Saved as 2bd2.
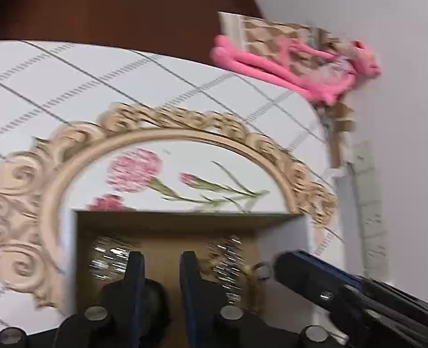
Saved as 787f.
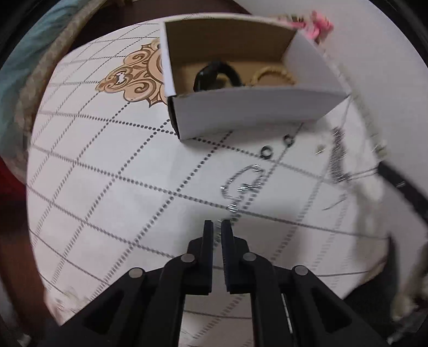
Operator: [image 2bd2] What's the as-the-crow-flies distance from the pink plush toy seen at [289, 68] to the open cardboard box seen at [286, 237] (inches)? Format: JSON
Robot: {"answer_in": 26.8}
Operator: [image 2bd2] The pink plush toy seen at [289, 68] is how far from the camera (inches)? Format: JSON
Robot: {"answer_in": 30.7}
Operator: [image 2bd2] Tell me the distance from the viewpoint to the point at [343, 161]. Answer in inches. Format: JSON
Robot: {"answer_in": 29.6}
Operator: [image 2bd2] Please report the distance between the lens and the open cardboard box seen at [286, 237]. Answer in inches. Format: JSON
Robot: {"answer_in": 9.1}
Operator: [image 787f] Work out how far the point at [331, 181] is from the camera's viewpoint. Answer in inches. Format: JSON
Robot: {"answer_in": 7.3}
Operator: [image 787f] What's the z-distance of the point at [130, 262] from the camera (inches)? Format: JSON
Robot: {"answer_in": 5.5}
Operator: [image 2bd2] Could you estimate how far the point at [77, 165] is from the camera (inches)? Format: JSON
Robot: {"answer_in": 8.3}
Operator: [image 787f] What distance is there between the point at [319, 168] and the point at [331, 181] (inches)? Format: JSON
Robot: {"answer_in": 1.1}
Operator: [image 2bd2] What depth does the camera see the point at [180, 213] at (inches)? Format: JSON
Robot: {"answer_in": 6.7}
